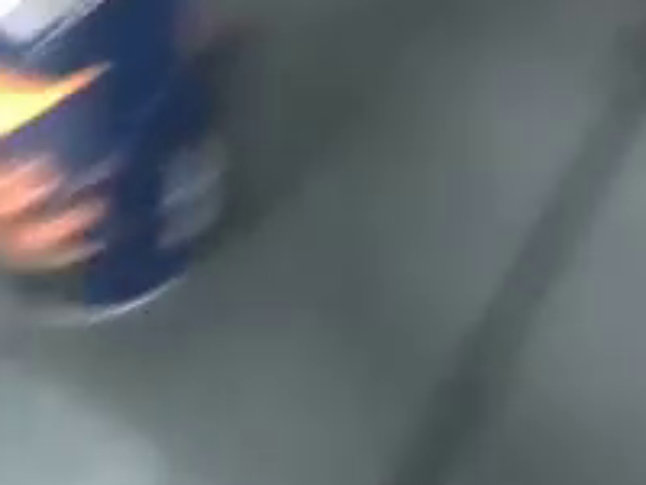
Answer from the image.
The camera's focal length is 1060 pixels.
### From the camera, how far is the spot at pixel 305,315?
about 266 mm

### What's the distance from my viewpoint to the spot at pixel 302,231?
about 275 mm

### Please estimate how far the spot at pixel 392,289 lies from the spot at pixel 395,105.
about 46 mm

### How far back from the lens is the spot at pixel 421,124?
about 273 mm

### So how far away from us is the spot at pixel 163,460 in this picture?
about 246 mm

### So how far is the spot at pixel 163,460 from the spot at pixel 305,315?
about 51 mm

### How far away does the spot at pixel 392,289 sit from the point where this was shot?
about 271 mm

